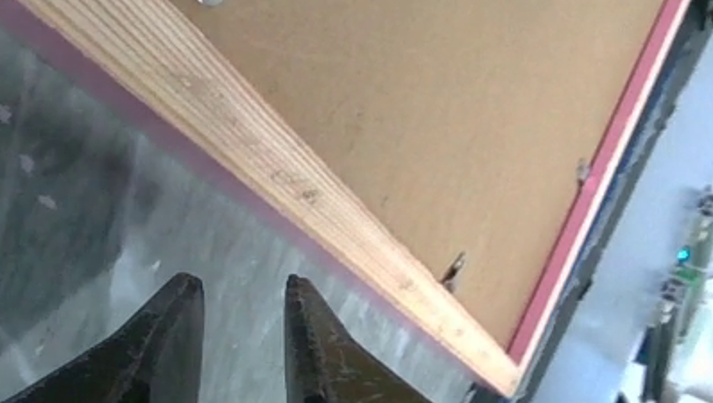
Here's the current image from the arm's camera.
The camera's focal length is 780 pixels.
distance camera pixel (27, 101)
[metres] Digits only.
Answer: 0.122
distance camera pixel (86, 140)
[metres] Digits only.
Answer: 0.136
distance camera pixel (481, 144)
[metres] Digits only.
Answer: 0.270
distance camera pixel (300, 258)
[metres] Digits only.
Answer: 0.214
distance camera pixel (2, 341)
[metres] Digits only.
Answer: 0.133
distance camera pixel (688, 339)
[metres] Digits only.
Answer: 1.108
